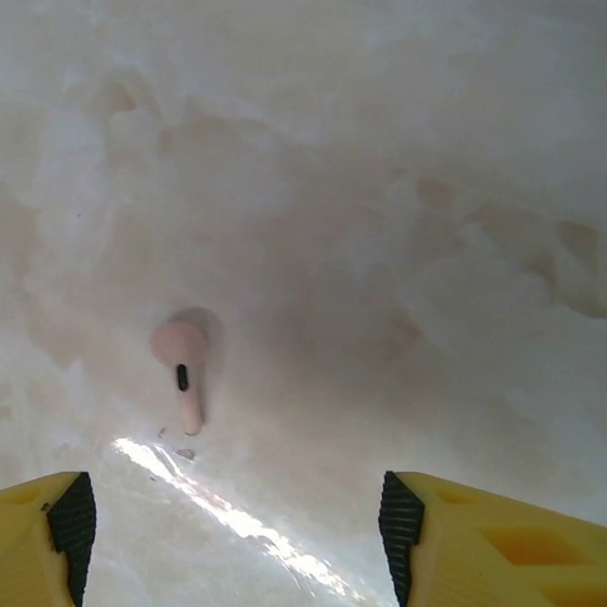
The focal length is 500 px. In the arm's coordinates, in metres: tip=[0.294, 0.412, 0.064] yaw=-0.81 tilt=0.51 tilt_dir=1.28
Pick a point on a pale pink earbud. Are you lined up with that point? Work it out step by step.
Pale pink earbud: at (177, 342)
Spot straight below the gripper: (285, 429)
Offset right in the picture: about -0.029 m
Offset up in the picture: about 0.026 m
Picture right, in the arm's axes = (cos(yaw), sin(yaw)) = (cos(-0.81), sin(-0.81)) = (0.689, -0.724)
Picture up, in the arm's axes = (-sin(yaw), cos(yaw)) = (0.724, 0.689)
Move = offset right * picture right + offset up * picture up = -0.029 * (0.689, -0.724) + 0.026 * (0.724, 0.689) = (-0.001, 0.039) m
Goal = tip + move = (0.294, 0.412) + (-0.001, 0.039) = (0.293, 0.451) m
Distance to move = sqrt((-0.001)^2 + 0.039^2) = 0.039 m
Lined up (within 0.02 m)? 0.039 >= 0.02, so no
